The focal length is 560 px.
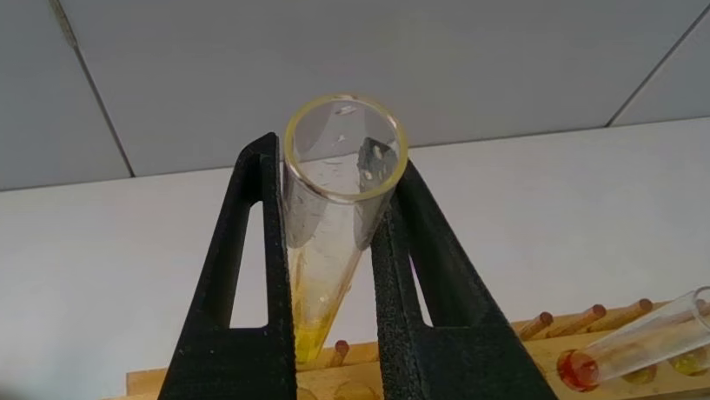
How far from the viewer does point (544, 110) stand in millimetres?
473

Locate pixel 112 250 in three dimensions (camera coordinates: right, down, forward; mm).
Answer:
(-186, 39, 409)

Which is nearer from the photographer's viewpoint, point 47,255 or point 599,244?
point 47,255

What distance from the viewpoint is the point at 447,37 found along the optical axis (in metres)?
0.369

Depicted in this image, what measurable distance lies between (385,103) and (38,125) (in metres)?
0.249

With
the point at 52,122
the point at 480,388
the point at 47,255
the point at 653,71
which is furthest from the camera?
the point at 653,71

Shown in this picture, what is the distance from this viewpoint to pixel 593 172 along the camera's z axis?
1.611ft

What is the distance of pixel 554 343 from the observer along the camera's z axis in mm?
324

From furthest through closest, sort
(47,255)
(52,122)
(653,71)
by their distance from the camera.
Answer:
1. (653,71)
2. (47,255)
3. (52,122)

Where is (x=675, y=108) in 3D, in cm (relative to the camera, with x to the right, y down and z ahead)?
(26.8, -7.9, 51.1)

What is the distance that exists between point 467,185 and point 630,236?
127 millimetres

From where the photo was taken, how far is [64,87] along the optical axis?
1.097 ft

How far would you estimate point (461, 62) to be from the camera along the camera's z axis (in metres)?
0.394

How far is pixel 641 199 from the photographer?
0.484m

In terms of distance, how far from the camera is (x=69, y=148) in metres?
0.390

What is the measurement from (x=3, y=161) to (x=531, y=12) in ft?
1.259

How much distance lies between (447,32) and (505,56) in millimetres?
57

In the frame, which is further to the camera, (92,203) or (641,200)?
(641,200)

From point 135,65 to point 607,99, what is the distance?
0.366 meters

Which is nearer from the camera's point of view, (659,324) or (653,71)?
(659,324)

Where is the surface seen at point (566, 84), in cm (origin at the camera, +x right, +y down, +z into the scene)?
(15.7, -8.8, 44.5)

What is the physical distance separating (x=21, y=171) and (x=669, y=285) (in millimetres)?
497

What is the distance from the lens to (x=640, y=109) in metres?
0.499
